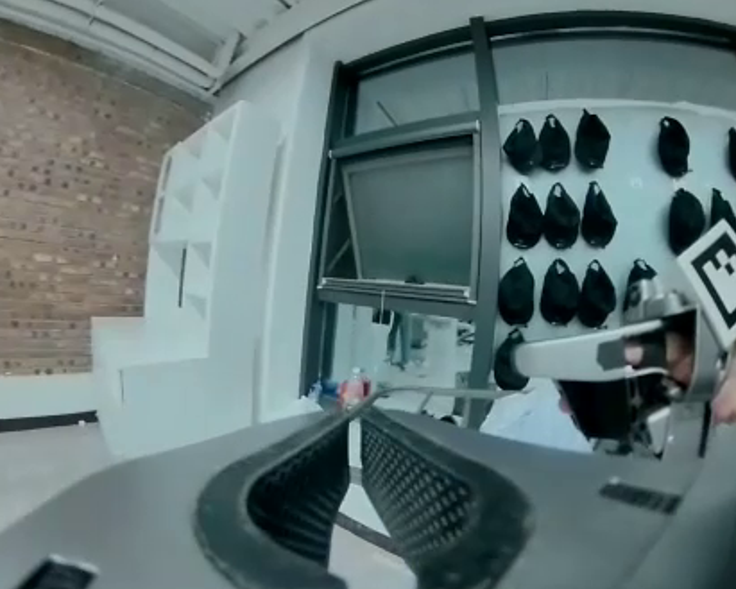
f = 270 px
> Is it point column 402, row 405 or point column 405, row 140 that's closer to the camera?
point column 405, row 140
> Is it point column 539, row 128 or point column 312, row 178 that's closer to the camera?
point column 539, row 128
> Is it point column 151, row 269 or point column 523, row 49 that's closer to the camera?
point column 523, row 49
